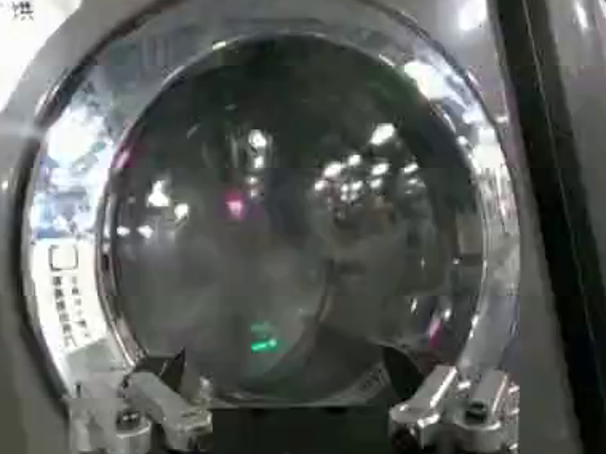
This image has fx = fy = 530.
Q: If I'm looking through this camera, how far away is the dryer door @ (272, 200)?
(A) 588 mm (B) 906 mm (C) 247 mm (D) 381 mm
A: (A)
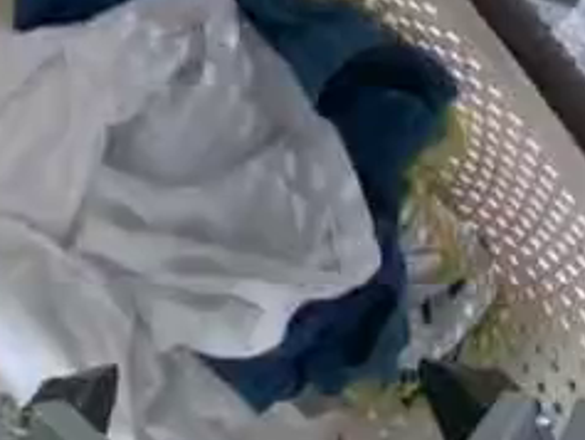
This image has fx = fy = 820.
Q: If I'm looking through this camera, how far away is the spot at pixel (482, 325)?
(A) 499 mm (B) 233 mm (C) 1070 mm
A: (A)
